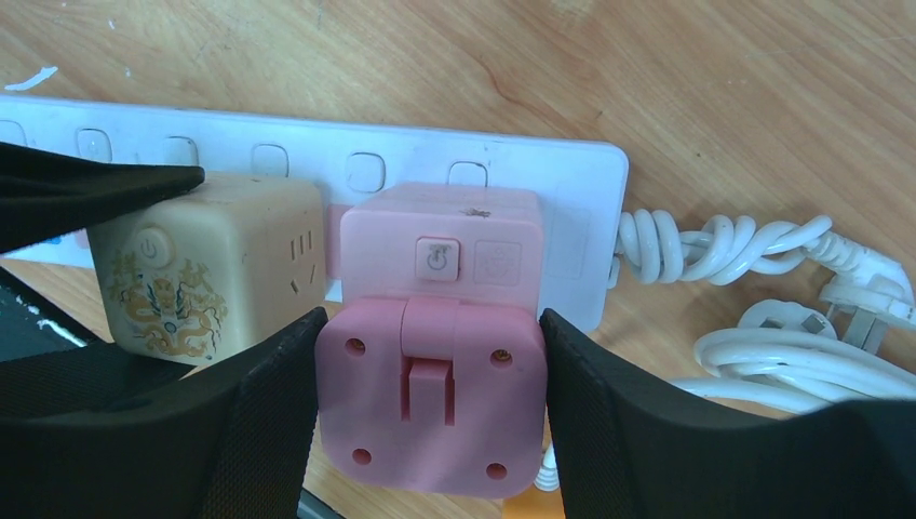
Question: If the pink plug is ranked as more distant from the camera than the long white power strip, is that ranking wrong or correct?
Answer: wrong

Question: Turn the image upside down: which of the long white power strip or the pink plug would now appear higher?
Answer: the pink plug

